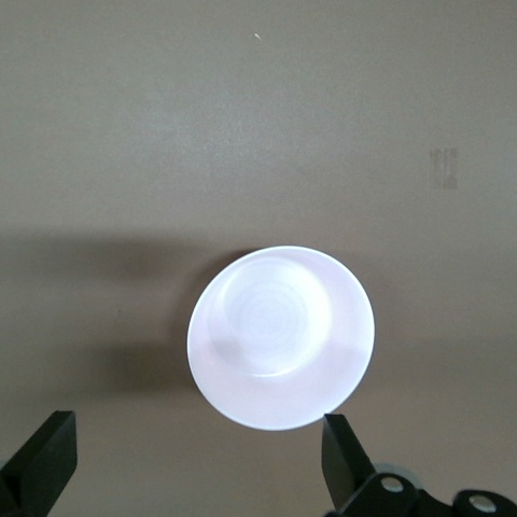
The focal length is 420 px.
the white bowl at (282, 327) alignment move from the gripper's centerline (centimetres; use signs: + is right and up) = [5, 0]
the white bowl at (282, 327) distance along gripper axis (centimetres) = 14
